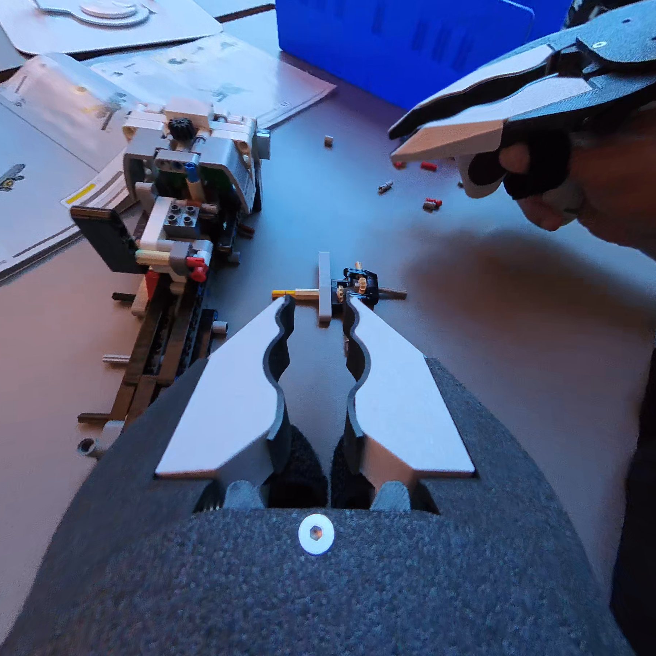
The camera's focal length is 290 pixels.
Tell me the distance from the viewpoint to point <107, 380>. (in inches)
6.2in or so.
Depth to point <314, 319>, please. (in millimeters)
194mm.
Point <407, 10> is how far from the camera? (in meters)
Around 0.278m.
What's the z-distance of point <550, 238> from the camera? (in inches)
About 10.5in.
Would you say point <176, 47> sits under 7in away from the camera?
No
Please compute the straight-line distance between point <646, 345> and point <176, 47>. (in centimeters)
About 54.4cm, straight-line.
